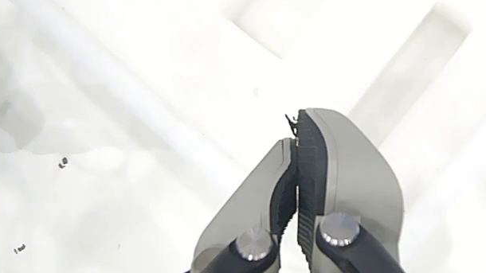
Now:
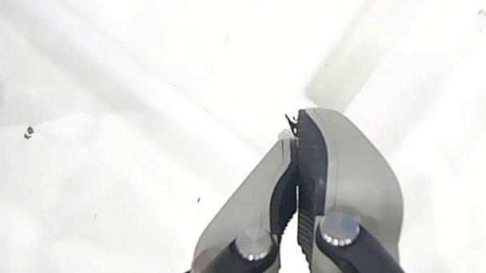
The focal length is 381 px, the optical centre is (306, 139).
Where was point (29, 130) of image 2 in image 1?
[63, 160]
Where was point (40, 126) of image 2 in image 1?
[74, 157]
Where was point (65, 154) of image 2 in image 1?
[95, 185]
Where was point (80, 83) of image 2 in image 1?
[115, 120]
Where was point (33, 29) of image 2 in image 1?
[75, 66]
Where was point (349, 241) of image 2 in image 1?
on the gripper
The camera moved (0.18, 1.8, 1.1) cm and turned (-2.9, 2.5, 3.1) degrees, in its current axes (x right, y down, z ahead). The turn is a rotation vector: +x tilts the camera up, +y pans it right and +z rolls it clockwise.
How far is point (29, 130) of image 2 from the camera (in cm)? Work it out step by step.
Same point in image 1: (63, 160)
Lens distortion: too large to triangulate
Estimated depth ~ 26.1 cm
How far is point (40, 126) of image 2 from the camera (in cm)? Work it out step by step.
Same point in image 1: (74, 157)
Lens distortion: too large to triangulate
Estimated depth ~ 26.0 cm
